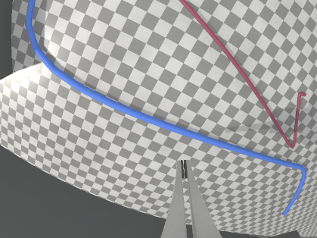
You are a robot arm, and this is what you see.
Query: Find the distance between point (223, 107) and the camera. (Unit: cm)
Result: ~17 centimeters
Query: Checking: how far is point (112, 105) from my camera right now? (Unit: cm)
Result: ~16 centimeters
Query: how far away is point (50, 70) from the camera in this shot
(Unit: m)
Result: ~0.15 meters
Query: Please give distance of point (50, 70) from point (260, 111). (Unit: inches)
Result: ~7 inches
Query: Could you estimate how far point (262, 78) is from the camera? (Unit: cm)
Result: ~15 centimeters
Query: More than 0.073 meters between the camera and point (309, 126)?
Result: yes
